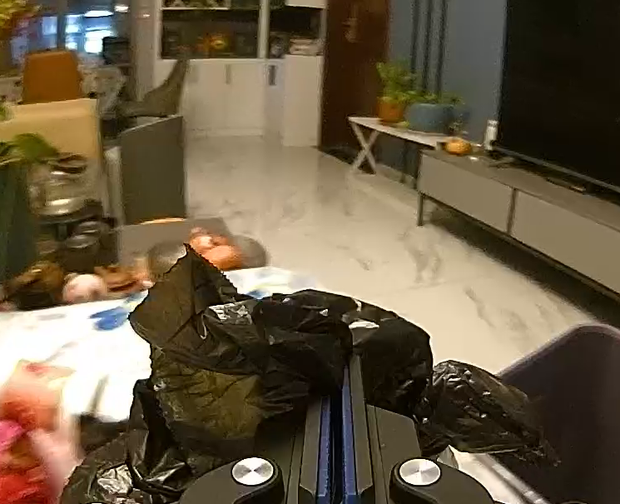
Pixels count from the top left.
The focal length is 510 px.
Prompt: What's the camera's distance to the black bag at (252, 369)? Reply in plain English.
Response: The depth is 0.10m.

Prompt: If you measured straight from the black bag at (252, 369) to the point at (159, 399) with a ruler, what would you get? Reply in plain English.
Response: Just about 0.02m.

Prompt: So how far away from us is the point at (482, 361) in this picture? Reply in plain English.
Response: 1.40m or so.

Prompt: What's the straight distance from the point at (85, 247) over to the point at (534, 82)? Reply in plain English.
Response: Looks like 1.87m.

